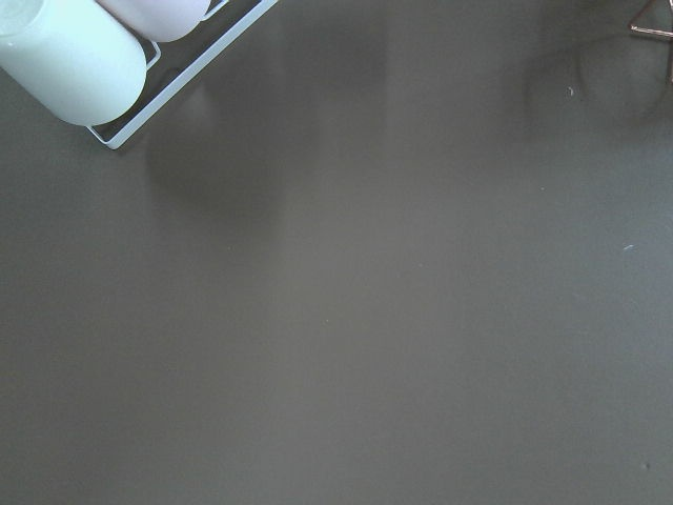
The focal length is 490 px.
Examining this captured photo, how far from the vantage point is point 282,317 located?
39.1 centimetres

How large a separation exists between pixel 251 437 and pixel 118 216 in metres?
0.21

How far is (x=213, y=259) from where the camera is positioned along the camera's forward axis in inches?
15.63

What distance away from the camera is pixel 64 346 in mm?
391

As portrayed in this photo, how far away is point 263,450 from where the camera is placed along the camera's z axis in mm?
379

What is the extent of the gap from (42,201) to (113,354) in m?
0.14

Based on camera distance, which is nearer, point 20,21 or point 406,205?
point 20,21

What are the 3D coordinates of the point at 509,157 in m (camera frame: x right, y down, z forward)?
(0.142, -0.081, 0.402)

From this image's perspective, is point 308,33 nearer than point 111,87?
No

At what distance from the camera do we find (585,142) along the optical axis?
1.319ft

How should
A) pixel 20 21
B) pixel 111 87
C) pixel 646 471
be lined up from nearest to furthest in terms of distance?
pixel 20 21
pixel 111 87
pixel 646 471

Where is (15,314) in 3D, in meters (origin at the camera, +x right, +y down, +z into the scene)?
(-0.261, 0.047, 0.395)

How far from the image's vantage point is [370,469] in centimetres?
37.6

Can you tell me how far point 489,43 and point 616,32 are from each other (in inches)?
4.27

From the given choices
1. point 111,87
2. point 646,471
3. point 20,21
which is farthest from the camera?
point 646,471

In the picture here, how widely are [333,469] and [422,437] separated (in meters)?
0.07

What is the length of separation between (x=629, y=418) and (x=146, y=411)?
376mm

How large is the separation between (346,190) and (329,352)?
132 mm

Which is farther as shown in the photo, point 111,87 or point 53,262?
point 53,262

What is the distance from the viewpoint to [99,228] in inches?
15.81

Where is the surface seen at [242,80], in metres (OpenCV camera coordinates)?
(-0.080, -0.148, 0.414)

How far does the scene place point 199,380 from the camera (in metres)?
0.39

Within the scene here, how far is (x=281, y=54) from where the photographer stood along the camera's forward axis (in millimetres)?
416
